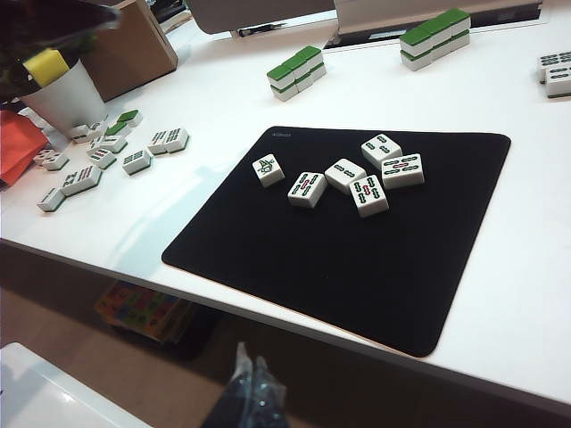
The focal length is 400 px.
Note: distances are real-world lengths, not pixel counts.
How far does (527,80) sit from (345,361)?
901 millimetres

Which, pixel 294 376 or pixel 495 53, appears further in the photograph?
pixel 294 376

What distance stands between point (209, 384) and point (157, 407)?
18.0cm

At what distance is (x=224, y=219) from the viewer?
1.807 ft

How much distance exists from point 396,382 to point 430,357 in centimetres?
83.6

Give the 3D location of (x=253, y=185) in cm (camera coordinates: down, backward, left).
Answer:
(-3.8, -58.0, 5.3)

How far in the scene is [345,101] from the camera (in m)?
0.655

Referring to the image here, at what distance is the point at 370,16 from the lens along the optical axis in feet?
2.708

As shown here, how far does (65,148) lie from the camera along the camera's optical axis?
955mm

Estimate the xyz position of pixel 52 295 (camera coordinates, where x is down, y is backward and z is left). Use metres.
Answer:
(0.380, -1.867, 1.091)

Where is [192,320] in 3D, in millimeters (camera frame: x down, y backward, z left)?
(353, -1328, 321)

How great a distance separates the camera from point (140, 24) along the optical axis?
98.6cm

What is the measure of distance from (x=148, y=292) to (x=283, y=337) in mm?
467

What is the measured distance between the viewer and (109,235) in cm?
62.7

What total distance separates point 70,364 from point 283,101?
1381 mm

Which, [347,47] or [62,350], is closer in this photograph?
[347,47]

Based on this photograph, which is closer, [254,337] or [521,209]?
[521,209]

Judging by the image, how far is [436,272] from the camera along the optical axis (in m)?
0.382

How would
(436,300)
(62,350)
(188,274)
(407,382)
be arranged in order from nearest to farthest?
1. (436,300)
2. (188,274)
3. (407,382)
4. (62,350)

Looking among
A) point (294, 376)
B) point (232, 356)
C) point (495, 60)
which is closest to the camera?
point (495, 60)

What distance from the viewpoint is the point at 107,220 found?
662 millimetres

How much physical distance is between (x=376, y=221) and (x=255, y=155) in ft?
0.842

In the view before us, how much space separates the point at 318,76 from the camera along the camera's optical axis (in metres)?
0.741
